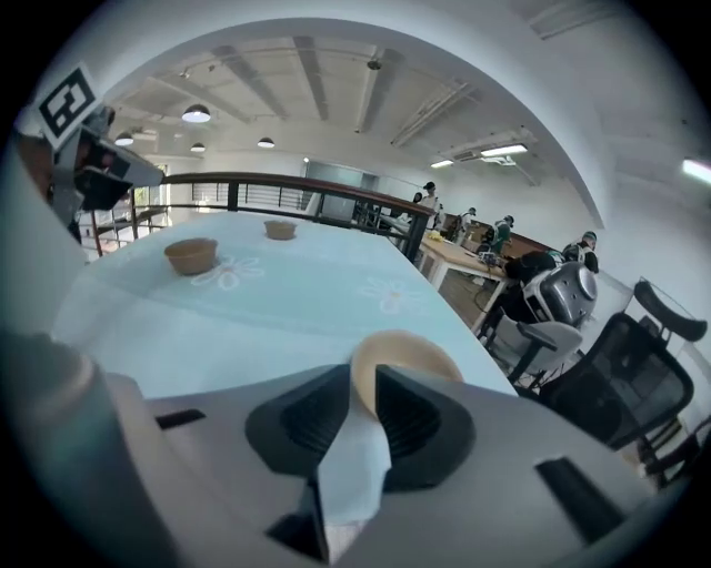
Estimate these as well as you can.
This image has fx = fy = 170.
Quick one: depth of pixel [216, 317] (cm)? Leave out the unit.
19.2
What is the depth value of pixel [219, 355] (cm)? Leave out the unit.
14.9
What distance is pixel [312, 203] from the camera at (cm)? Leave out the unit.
479.6
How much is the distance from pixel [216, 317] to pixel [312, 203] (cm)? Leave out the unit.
546.1
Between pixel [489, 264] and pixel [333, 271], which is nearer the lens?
pixel [333, 271]
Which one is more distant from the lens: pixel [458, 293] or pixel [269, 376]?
pixel [458, 293]
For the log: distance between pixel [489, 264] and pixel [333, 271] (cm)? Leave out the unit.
129.0
